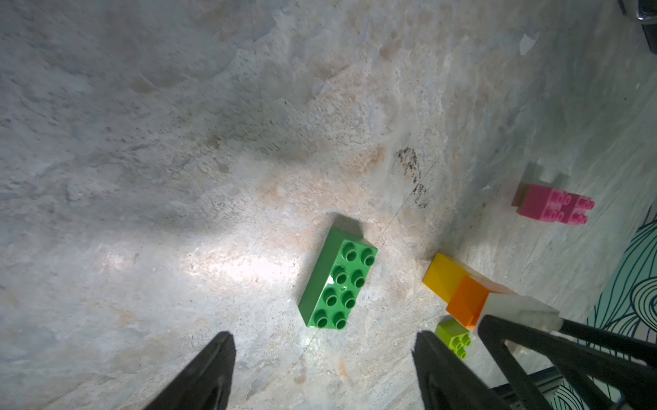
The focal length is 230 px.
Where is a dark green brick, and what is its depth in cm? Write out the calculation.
Location: (347, 257)
Edges: (317, 327), (356, 236)
Size in the image = √((356 - 317)² + (327 - 236)²) = 99 px
True size ≈ 6.5 cm
Depth = focal length × true size / size in the image = 230 × 6.5 / 99 = 15.1 cm
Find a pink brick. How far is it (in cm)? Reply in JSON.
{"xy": [544, 201], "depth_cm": 22.7}
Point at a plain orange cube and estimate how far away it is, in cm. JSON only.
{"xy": [468, 299], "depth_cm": 17.9}
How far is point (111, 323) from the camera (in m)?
0.12
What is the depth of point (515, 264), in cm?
29.7
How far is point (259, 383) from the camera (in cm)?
18.2
